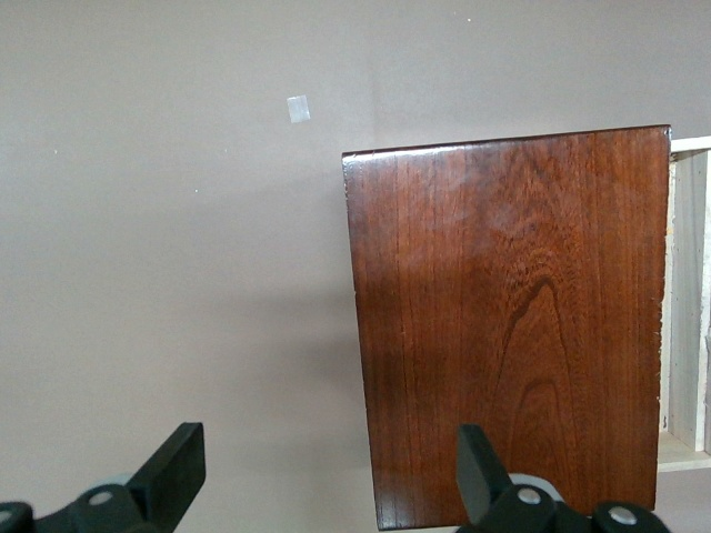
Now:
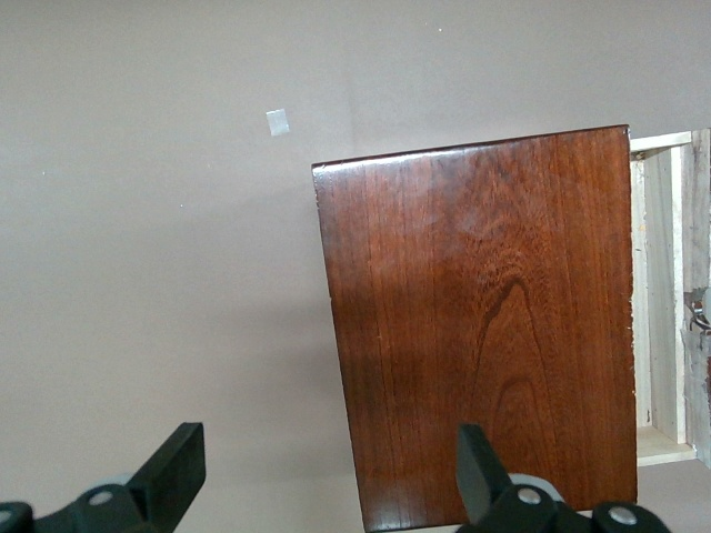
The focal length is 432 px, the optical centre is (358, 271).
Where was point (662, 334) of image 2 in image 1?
[685, 340]
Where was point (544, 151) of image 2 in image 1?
[582, 149]
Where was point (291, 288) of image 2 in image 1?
[305, 279]
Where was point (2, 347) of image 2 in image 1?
[8, 328]
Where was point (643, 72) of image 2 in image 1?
[675, 72]
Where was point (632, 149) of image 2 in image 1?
[672, 150]
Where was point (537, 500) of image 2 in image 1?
on the gripper
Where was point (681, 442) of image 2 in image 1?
[699, 450]
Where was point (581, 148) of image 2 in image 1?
[620, 147]
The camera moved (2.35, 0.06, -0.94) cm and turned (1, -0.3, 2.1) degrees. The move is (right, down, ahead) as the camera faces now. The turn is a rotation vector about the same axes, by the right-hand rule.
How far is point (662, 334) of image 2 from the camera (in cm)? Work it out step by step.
Same point in image 1: (685, 340)
Lens distortion: small
With the camera's turn undone = (685, 340) rotated by (-1, 0.3, -2.1) degrees = (692, 336)
Parallax in x = 692 - 662 = 30 px
Pixels from centre = 692 - 358 = 334 px
Depth = (focal length * move right - pixels from centre * move ahead) / parallax = (432 * 2.35 - 334 * (-0.94)) / 30 = (1015.2 - (-313.96)) / 30 = 1329.16 / 30 = 44.3 cm
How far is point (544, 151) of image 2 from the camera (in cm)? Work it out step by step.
Same point in image 1: (582, 149)
Lens distortion: small
With the camera's turn undone = (582, 149) rotated by (-1, 0.3, -2.1) degrees = (579, 149)
Parallax in x = 579 - 544 = 35 px
Pixels from centre = 579 - 358 = 221 px
Depth = (focal length * move right - pixels from centre * move ahead) / parallax = (432 * 2.35 - 221 * (-0.94)) / 35 = (1015.2 - (-207.74)) / 35 = 1222.94 / 35 = 34.9 cm
